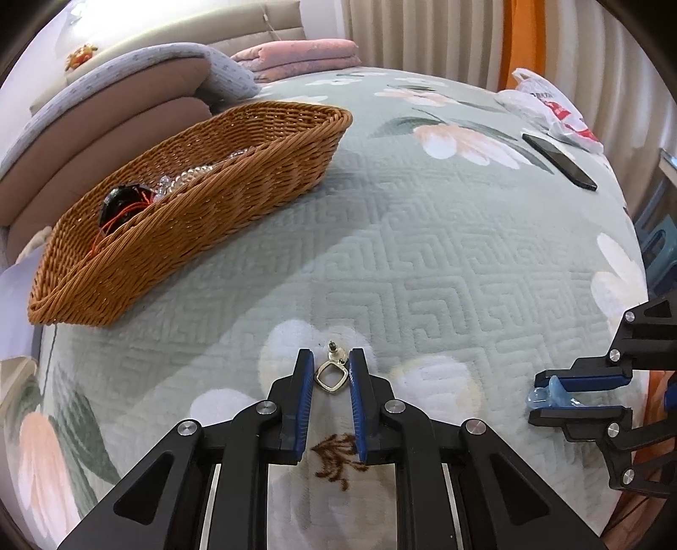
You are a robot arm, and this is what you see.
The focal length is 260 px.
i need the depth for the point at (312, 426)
Around 10 cm
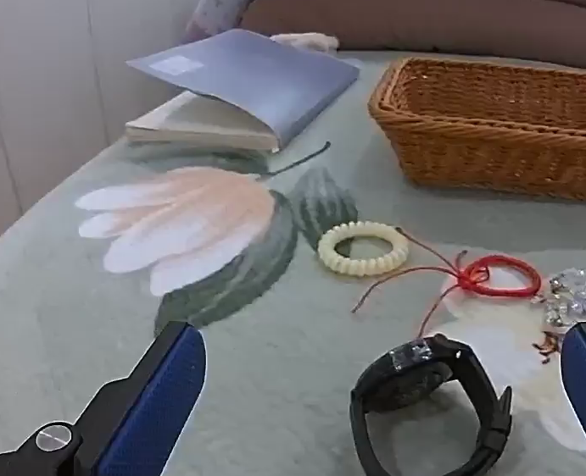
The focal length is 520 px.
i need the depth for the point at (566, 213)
Around 34 cm
